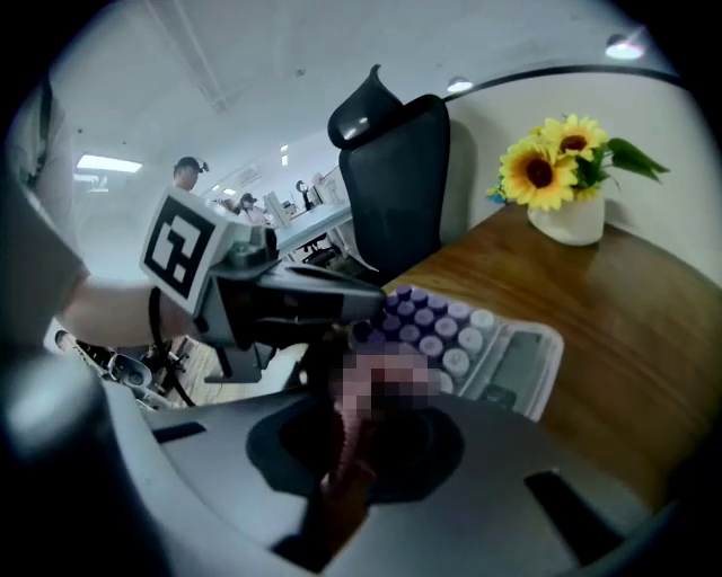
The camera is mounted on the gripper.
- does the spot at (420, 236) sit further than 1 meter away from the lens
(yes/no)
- No
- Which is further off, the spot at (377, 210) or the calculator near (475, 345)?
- That's the spot at (377, 210).
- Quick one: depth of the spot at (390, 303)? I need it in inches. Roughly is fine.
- Maybe 6 inches.
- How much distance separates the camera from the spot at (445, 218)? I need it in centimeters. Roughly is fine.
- I'd say 51 centimeters.
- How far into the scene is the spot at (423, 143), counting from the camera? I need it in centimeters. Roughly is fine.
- Roughly 31 centimeters.
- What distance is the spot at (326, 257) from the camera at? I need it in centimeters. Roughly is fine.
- Approximately 75 centimeters.
